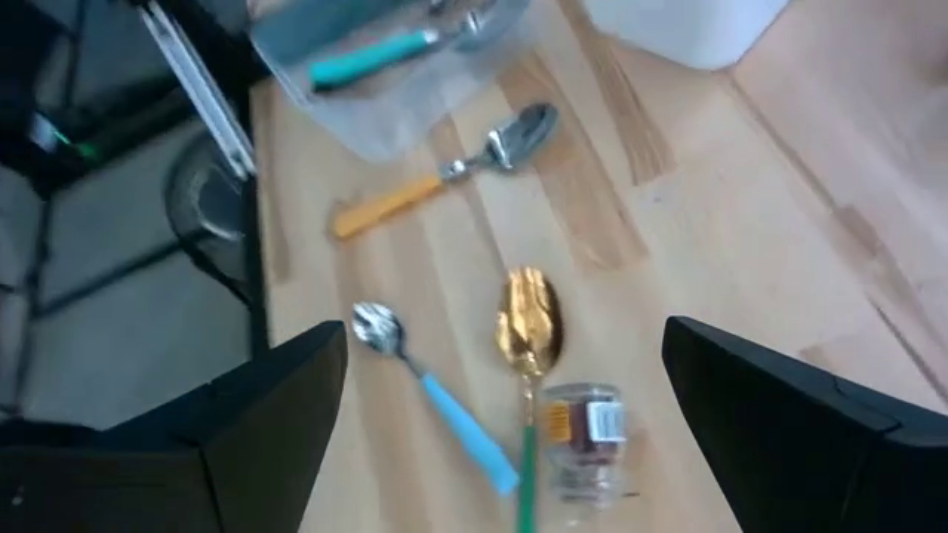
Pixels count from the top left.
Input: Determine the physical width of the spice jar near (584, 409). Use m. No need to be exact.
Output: 0.04 m
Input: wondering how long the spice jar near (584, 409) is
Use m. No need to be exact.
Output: 0.06 m
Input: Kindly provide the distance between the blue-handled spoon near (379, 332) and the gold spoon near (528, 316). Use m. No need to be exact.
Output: 0.10 m
